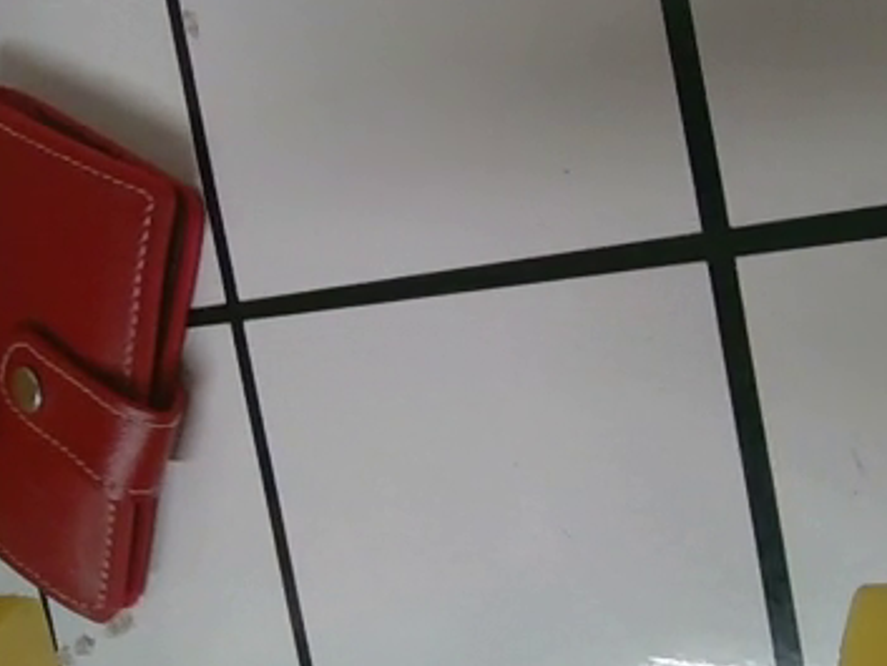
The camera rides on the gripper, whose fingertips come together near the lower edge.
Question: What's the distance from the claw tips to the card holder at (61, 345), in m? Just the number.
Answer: 0.139

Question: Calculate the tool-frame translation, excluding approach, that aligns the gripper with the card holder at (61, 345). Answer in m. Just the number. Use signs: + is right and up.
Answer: [-0.078, -0.033]

